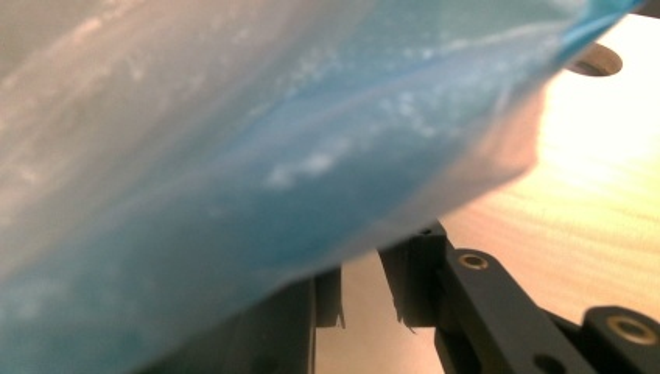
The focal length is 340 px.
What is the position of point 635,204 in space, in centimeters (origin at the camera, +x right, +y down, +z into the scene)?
(17.2, 1.0, 18.8)

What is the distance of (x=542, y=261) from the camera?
0.173 m

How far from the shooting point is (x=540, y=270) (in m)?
0.170

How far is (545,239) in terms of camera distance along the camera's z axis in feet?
0.588

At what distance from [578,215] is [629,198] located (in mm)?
34

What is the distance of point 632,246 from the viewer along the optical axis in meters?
0.175

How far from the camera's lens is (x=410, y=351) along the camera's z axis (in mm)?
145

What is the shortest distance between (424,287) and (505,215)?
13.8cm

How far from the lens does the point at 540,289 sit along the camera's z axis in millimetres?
165

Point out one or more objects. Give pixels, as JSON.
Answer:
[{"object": "blue film", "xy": [235, 194]}]

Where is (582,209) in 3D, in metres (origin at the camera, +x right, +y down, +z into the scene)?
(0.142, 0.013, 0.188)

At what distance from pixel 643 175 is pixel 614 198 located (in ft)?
0.095

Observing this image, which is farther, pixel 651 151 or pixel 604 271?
pixel 651 151

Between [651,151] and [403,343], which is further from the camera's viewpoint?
[651,151]

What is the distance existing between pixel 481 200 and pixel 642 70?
0.606 ft

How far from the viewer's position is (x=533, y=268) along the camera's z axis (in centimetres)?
17.1

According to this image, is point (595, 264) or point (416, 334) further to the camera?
point (595, 264)

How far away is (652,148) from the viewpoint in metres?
0.210
